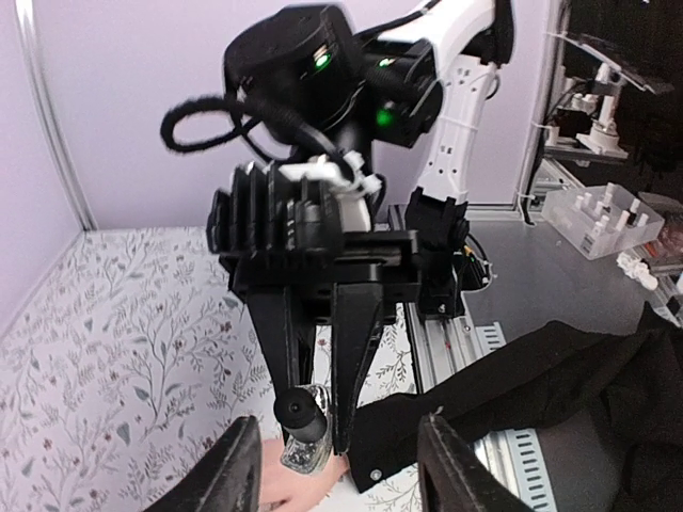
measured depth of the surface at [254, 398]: 40.5 cm
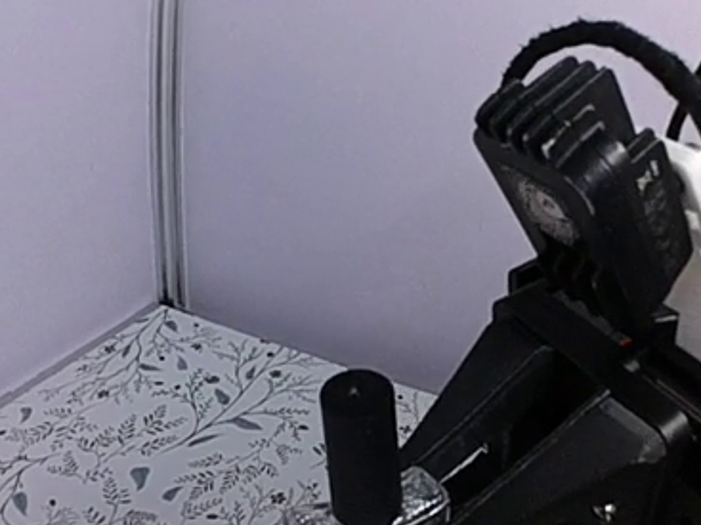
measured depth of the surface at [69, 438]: 60.7 cm
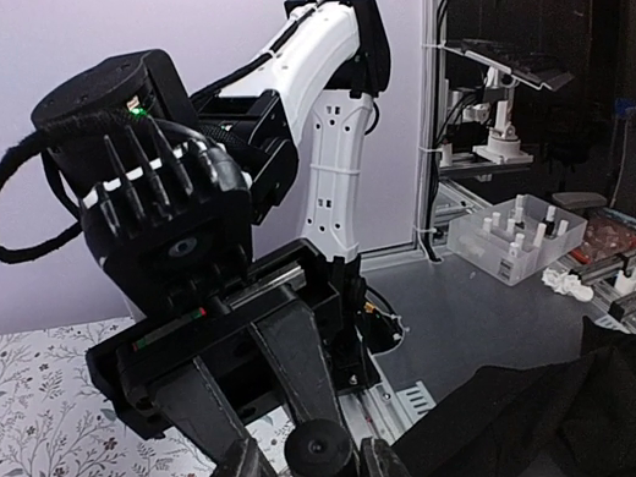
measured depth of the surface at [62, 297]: 64.1 cm
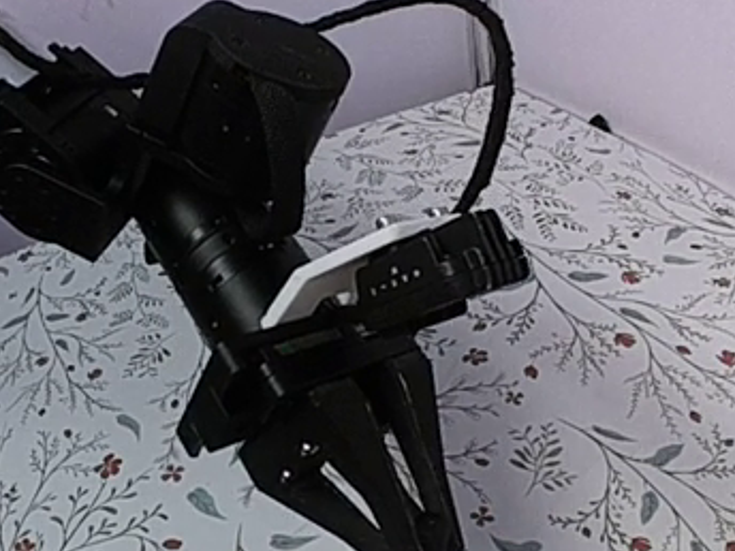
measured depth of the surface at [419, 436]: 26.6 cm
